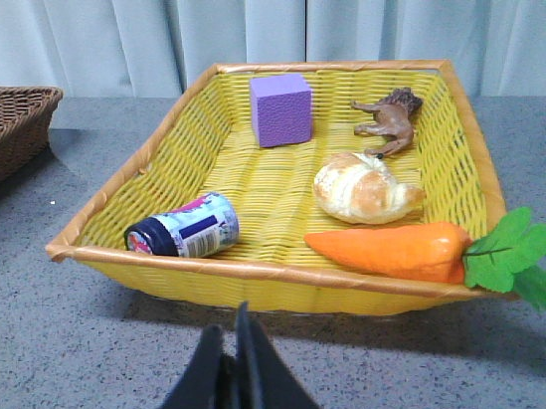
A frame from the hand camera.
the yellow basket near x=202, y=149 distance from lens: 54.2 centimeters
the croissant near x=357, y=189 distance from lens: 40.1 centimeters
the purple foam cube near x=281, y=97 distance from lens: 52.5 centimeters
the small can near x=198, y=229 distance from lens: 36.9 centimeters
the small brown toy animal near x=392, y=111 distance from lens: 52.7 centimeters
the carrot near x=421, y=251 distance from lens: 29.3 centimeters
